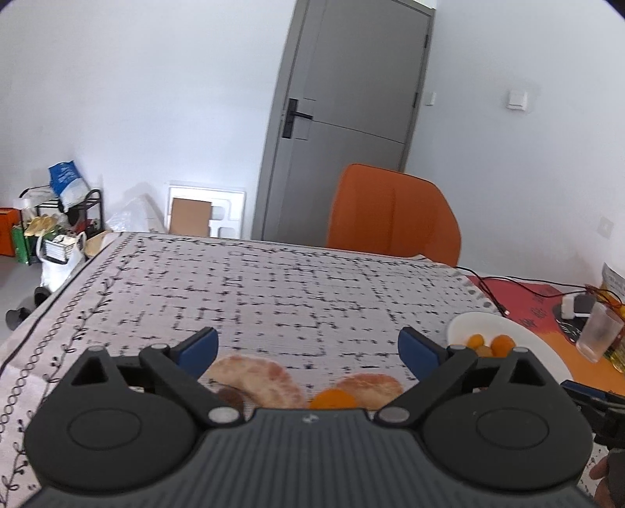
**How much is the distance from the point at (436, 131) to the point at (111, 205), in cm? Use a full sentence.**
A straight line from the point at (436, 131) to the point at (111, 205) would be 199.0 centimetres long.

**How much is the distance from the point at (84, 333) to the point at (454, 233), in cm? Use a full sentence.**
A straight line from the point at (84, 333) to the point at (454, 233) would be 94.4 centimetres long.

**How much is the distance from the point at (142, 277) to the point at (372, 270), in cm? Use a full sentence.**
A straight line from the point at (142, 277) to the point at (372, 270) would be 37.0 centimetres long.

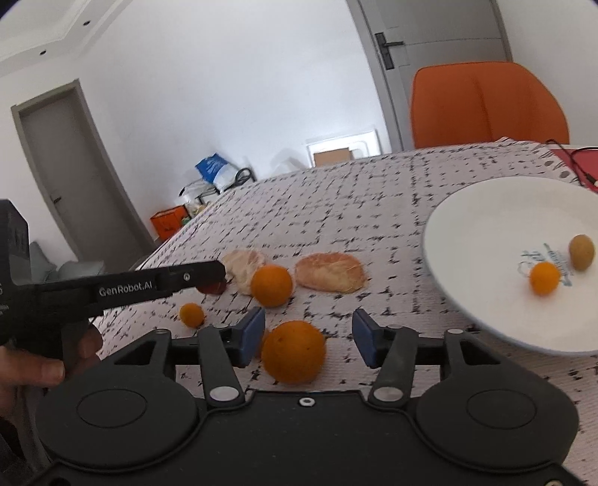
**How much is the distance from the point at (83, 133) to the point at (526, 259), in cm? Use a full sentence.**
A straight line from the point at (83, 133) to the point at (526, 259) would be 302.9 centimetres long.

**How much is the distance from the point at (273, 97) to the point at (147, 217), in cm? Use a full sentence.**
A straight line from the point at (273, 97) to the point at (147, 217) would be 177.6 centimetres long.

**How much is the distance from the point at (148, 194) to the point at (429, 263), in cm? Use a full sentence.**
A straight line from the point at (148, 194) to the point at (429, 263) would be 284.9 centimetres long.

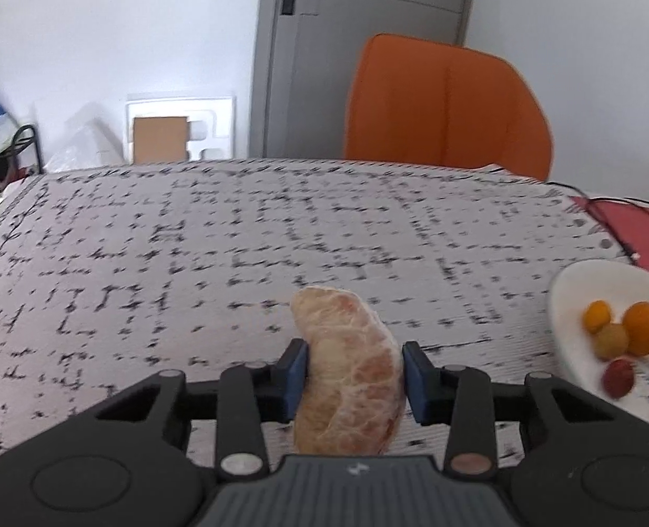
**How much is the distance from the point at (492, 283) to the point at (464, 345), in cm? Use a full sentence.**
A straight line from the point at (492, 283) to the point at (464, 345) would be 7.8 centimetres long.

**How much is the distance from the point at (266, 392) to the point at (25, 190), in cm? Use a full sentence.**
A straight line from the point at (266, 392) to the point at (25, 190) would be 41.1 centimetres long.

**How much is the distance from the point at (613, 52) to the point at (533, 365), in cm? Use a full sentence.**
A straight line from the point at (613, 52) to the point at (533, 365) would be 102.1 centimetres long.

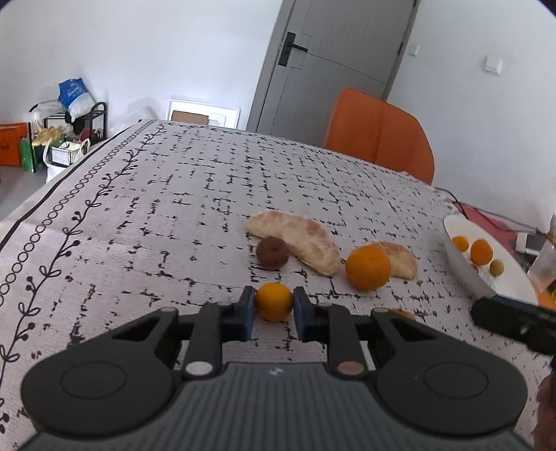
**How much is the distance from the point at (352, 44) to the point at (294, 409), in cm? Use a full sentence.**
A straight line from the point at (352, 44) to the point at (294, 409) would be 183.3 centimetres long.

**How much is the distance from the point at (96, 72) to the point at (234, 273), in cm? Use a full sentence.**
A straight line from the point at (96, 72) to the point at (234, 273) would be 187.9 centimetres long.

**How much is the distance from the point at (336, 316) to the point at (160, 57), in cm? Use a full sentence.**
A straight line from the point at (336, 316) to the point at (160, 57) would be 175.8 centimetres long.

